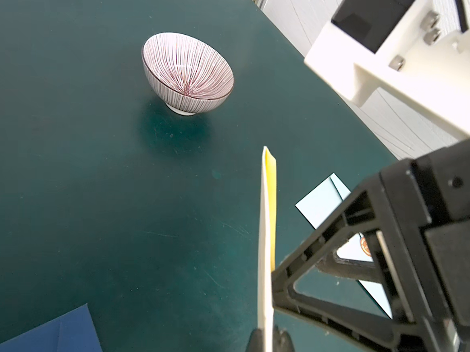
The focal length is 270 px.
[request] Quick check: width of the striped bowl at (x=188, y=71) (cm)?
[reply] Around 11.2 cm across.
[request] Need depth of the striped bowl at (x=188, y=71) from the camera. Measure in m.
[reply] Looks like 0.378 m.
